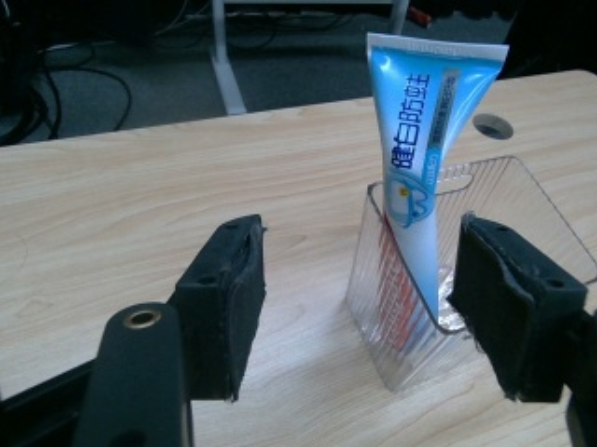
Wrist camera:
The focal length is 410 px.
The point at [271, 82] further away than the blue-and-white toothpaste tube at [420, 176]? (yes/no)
yes
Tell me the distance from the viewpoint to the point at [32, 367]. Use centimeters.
approx. 26.1cm
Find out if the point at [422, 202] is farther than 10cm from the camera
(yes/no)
yes
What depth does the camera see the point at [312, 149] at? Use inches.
approx. 16.2in
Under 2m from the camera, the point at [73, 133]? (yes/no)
yes
